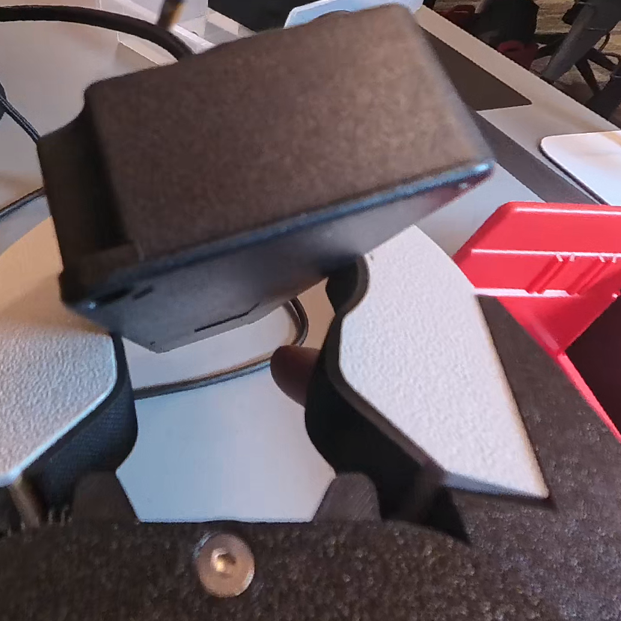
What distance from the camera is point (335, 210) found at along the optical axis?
0.149ft

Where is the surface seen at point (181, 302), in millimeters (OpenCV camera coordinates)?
(-16, -1, 58)

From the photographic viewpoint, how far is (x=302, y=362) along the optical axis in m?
0.152

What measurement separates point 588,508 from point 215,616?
0.046 meters

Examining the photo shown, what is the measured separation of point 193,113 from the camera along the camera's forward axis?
4.3 centimetres

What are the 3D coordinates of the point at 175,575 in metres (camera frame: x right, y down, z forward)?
(-0.014, 0.026, 0.053)

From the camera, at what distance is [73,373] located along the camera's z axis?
72 millimetres

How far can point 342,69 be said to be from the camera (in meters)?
0.047

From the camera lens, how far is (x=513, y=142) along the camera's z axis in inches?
18.70

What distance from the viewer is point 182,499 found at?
0.695 ft

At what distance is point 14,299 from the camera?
0.081 metres

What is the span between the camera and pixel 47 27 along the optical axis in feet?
1.323

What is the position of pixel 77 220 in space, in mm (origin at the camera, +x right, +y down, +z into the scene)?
(-22, -9, 42)
